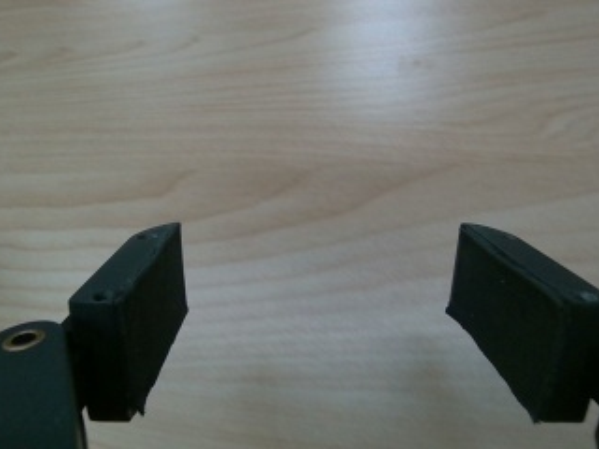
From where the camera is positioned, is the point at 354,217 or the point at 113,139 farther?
the point at 113,139

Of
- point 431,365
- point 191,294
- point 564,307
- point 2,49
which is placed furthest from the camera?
point 2,49

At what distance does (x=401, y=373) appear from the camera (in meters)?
0.125

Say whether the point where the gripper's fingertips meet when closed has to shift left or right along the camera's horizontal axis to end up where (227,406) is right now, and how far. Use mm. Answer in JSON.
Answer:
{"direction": "left", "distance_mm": 27}

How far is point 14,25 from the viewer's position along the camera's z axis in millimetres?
257

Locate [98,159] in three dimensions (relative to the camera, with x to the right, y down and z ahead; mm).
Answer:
(-94, -30, 186)

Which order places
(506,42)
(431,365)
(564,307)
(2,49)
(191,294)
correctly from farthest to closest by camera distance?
(2,49) → (506,42) → (191,294) → (431,365) → (564,307)

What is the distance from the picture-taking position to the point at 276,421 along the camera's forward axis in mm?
122

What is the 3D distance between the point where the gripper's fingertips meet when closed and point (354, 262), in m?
0.037

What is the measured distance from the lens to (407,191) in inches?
6.25

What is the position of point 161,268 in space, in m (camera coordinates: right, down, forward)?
(-0.029, 0.009, 0.084)

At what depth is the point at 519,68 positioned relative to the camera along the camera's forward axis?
187 mm

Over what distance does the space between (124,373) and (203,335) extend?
0.071 meters

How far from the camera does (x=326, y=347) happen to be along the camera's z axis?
5.18 inches

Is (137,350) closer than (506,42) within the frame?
Yes

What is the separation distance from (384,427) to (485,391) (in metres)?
0.032

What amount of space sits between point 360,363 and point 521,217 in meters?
0.079

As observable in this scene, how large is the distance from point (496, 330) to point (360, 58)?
0.515ft

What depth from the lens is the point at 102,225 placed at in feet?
0.546

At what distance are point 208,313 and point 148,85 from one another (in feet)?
0.435

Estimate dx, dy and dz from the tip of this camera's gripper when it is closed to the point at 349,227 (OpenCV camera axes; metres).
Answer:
(0.014, -0.007, 0.041)

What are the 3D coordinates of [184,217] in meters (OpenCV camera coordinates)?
(-0.047, -0.003, 0.164)

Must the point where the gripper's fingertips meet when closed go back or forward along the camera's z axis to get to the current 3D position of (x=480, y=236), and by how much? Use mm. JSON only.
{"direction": "back", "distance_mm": 21}

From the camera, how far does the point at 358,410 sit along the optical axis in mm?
121

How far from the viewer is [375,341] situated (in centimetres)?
13.1

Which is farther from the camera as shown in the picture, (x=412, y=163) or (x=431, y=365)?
(x=412, y=163)
